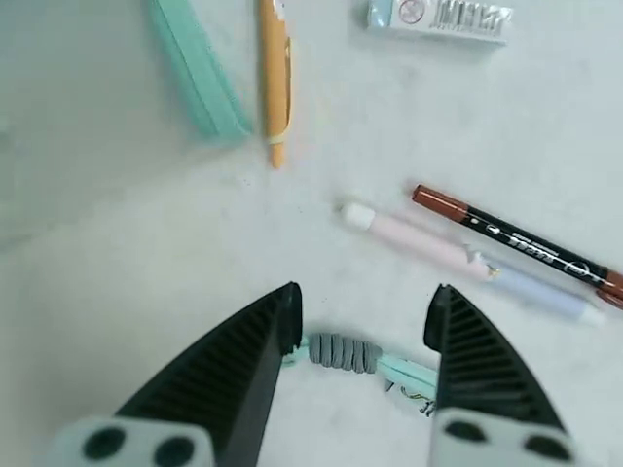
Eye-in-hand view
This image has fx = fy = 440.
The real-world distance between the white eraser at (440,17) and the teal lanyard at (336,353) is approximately 16.1 centimetres.
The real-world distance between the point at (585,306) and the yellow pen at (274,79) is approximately 18.5 centimetres.
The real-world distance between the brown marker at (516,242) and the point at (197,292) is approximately 16.0 centimetres.
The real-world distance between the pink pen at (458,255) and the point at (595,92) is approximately 9.5 centimetres.
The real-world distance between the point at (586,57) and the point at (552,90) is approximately 2.0 centimetres.
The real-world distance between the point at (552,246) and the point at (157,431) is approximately 19.5 centimetres.
